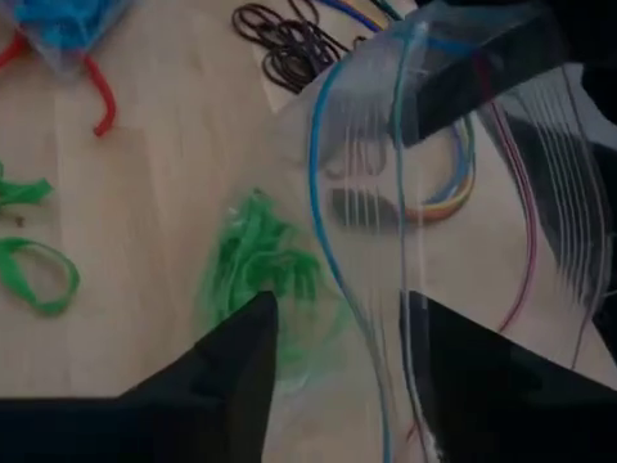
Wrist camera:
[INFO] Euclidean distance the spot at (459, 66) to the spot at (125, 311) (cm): 16.4
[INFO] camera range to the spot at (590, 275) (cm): 35.6
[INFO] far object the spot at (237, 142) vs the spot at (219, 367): spot at (237, 142)
